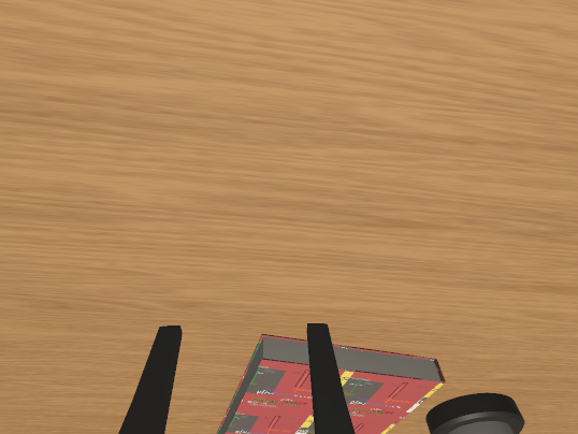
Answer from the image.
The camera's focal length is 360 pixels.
The book at column 287, row 402 and pixel column 378, row 10 are 0.29 meters apart.
The distance from the camera to the book at column 287, row 402 is 0.31 meters.
The camera sees pixel column 71, row 328 at a depth of 0.26 meters.
Between pixel column 24, row 14 and pixel column 542, row 208, the greater distance from the camera belongs to pixel column 542, row 208.
Between pixel column 500, row 86 and pixel column 540, row 22, the distance is 0.03 meters.
Of pixel column 378, row 10 and pixel column 500, row 86, the one in front from the camera's view is pixel column 378, row 10.
From where the picture was taken, pixel column 219, row 23 is about 0.14 meters away.
